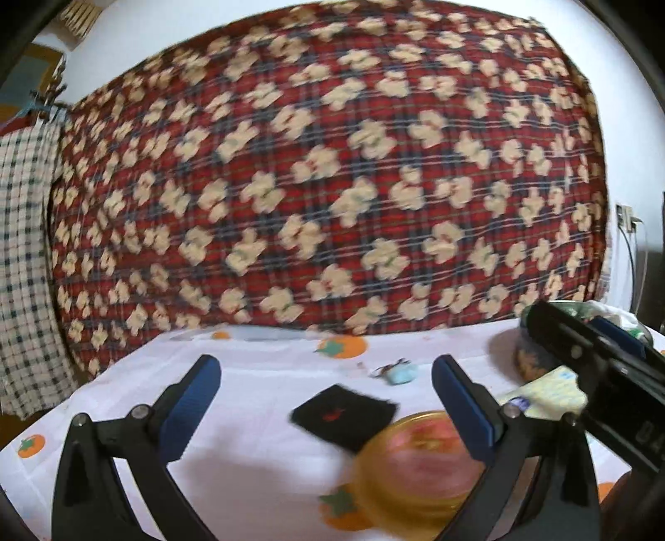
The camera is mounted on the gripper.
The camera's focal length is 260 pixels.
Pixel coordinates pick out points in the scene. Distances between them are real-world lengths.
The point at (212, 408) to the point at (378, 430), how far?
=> 20.5cm or so.
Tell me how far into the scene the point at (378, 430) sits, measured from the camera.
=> Maybe 21.0cm.
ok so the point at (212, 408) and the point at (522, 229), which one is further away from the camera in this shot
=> That would be the point at (522, 229).
